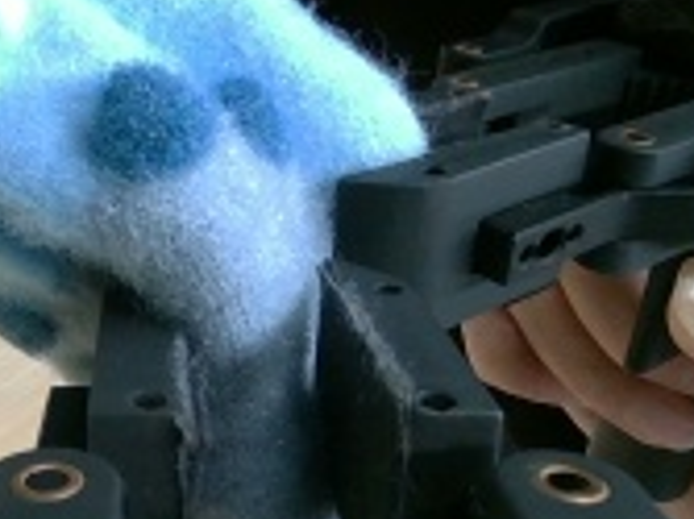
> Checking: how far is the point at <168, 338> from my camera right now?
I'd estimate 8.0 cm.
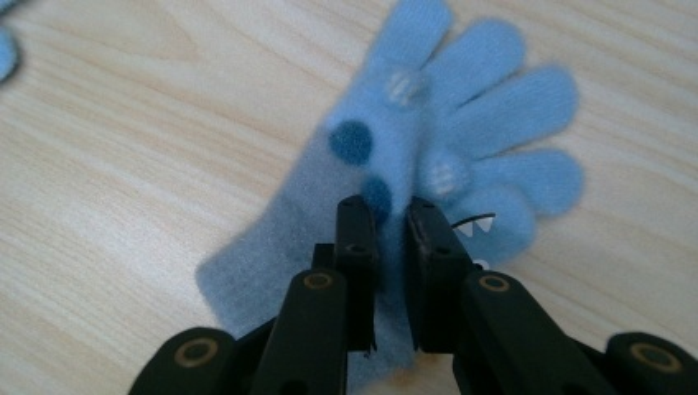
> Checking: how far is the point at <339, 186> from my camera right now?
I'd estimate 9.0 cm.
